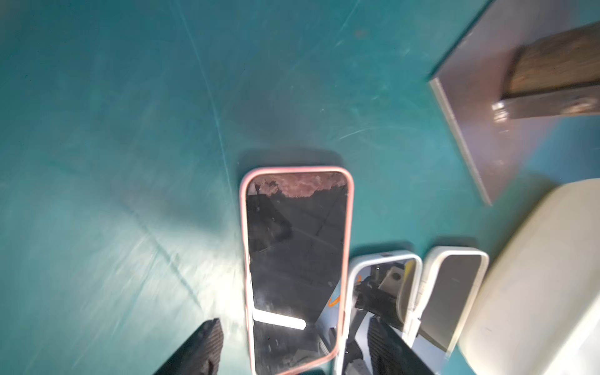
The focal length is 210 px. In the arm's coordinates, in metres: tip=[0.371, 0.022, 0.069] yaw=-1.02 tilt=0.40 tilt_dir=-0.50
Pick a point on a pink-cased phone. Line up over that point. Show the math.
Pink-cased phone: pixel (295, 260)
Spot straight below the gripper: (269, 260)
Error right in the picture ≈ 0.018 m
Error up in the picture ≈ -0.004 m
Picture right, in the arm's axes = (cos(yaw), sin(yaw)) = (cos(-1.02), sin(-1.02)) = (0.523, -0.852)
Picture up, in the arm's axes = (-sin(yaw), cos(yaw)) = (0.852, 0.523)
Move = error right * picture right + error up * picture up = 0.018 * (0.523, -0.852) + (-0.004) * (0.852, 0.523) = (0.006, -0.017) m
Goal = tip + move = (0.371, 0.022) + (0.006, -0.017) = (0.377, 0.005) m
Length of the move = sqrt(0.006^2 + (-0.017)^2) = 0.018 m
Lined up before the move (within 0.02 m)? 0.018 < 0.02, so yes
